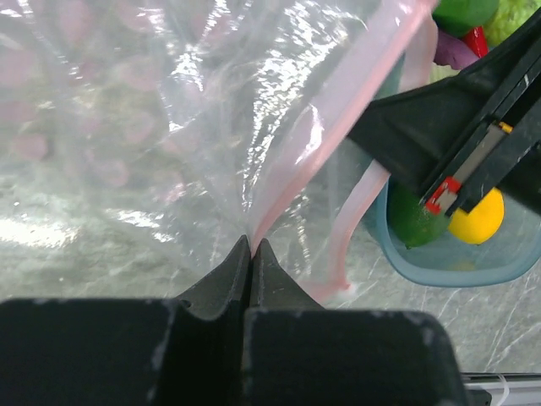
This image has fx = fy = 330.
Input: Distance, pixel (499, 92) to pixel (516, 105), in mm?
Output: About 12 mm apart.
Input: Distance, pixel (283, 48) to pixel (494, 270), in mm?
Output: About 316 mm apart.
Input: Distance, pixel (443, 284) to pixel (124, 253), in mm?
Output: About 304 mm apart.
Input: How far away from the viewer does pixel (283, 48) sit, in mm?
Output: It's roughly 280 mm from the lens.
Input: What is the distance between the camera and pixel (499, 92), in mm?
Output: Somewhere near 149 mm.
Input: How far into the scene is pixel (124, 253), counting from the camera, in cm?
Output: It's 29.3 cm away.
